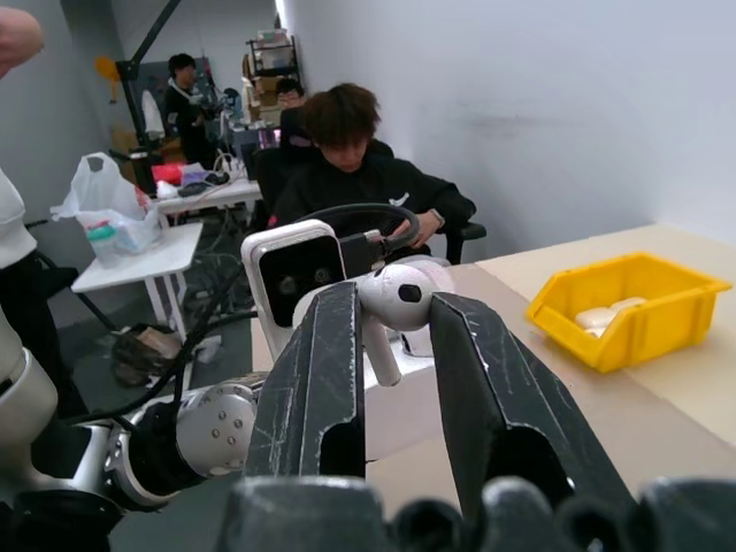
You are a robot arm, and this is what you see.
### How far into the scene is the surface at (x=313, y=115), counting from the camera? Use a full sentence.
The surface at (x=313, y=115) sits 109.3 centimetres from the camera.

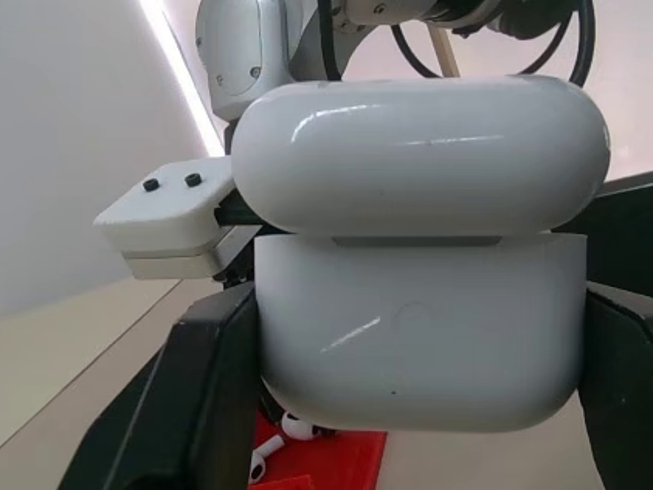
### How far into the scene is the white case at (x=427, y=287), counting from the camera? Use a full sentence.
The white case at (x=427, y=287) sits 8.4 centimetres from the camera.

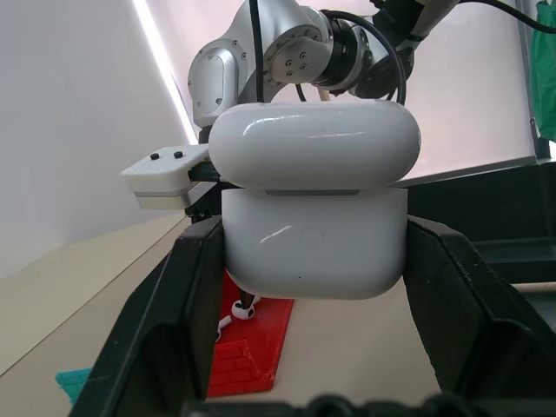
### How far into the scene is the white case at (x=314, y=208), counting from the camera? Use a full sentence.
The white case at (x=314, y=208) sits 8.4 centimetres from the camera.

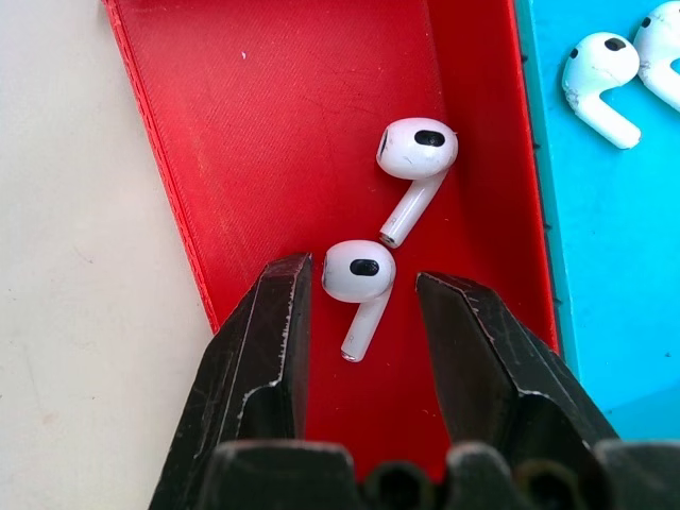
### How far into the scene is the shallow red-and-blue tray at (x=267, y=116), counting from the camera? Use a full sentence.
The shallow red-and-blue tray at (x=267, y=116) sits 10.0 centimetres from the camera.

